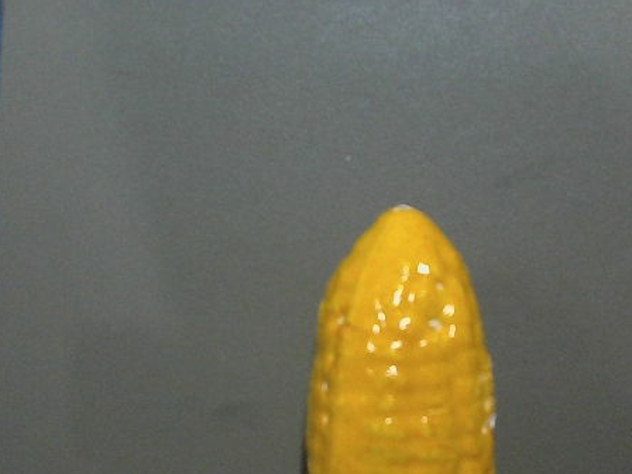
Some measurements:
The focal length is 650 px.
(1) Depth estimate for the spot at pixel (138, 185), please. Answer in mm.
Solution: 171 millimetres
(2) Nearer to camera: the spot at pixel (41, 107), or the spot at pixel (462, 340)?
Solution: The spot at pixel (462, 340)
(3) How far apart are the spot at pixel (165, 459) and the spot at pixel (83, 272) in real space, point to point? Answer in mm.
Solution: 53 millimetres
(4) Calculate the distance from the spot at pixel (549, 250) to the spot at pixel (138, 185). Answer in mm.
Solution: 107 millimetres
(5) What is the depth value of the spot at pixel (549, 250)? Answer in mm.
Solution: 163 millimetres
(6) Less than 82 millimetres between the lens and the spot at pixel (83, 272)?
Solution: No
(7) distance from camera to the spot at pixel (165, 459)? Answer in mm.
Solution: 174 millimetres
